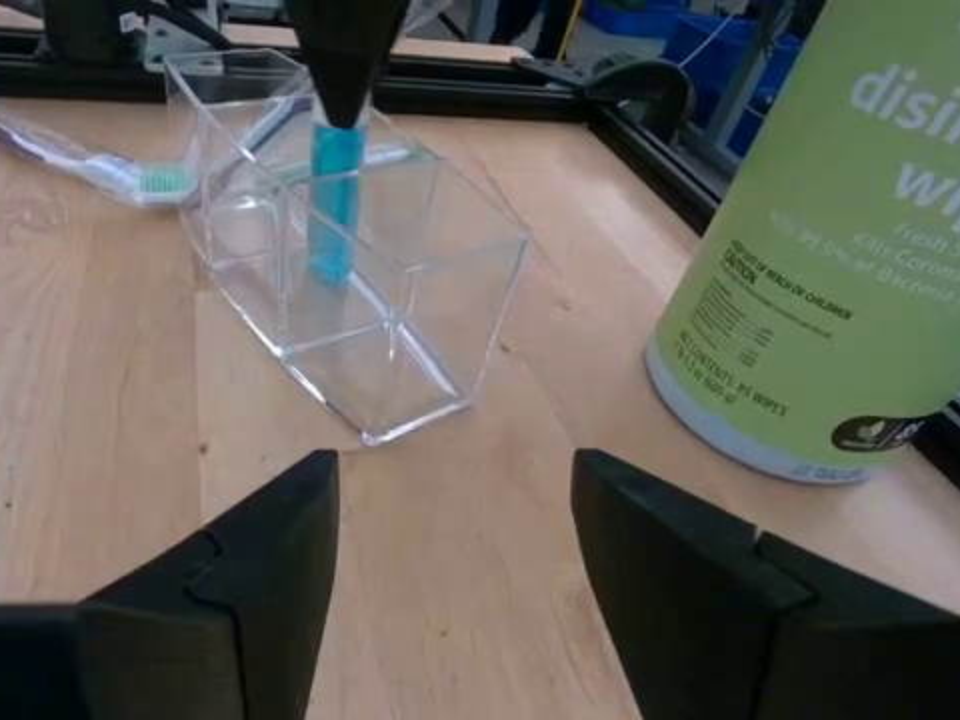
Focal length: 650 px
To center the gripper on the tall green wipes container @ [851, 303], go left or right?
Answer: Right
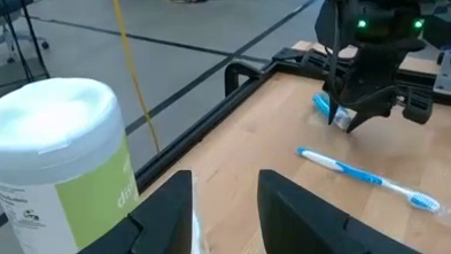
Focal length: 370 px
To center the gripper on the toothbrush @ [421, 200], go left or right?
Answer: Right
